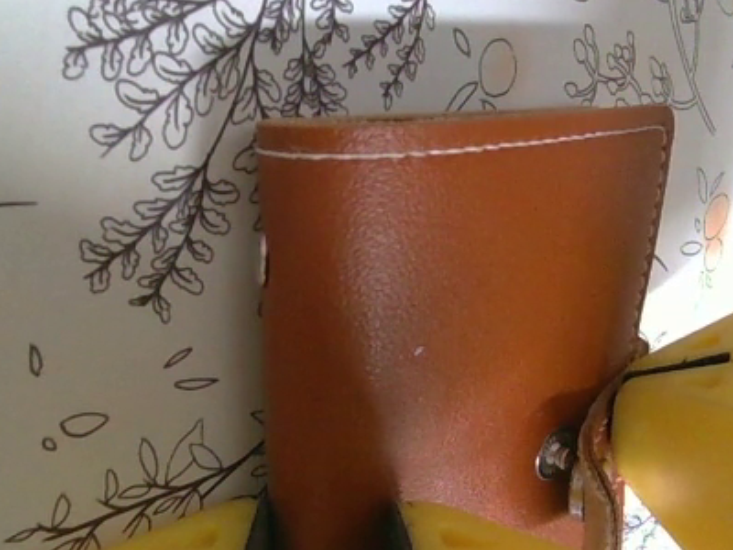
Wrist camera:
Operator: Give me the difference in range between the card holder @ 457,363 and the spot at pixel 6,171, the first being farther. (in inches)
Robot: That's about 1 inch.
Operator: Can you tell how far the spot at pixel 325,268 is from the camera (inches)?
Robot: 3 inches or so.
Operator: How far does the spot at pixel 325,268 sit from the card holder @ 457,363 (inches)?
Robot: Straight line: 1 inch.
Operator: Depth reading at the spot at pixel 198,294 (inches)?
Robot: Maybe 3 inches.
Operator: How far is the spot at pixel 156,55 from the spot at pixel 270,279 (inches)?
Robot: ~1 inch
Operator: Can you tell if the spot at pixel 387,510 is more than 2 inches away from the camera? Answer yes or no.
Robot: yes
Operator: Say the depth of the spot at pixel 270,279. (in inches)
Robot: Somewhere near 3 inches.
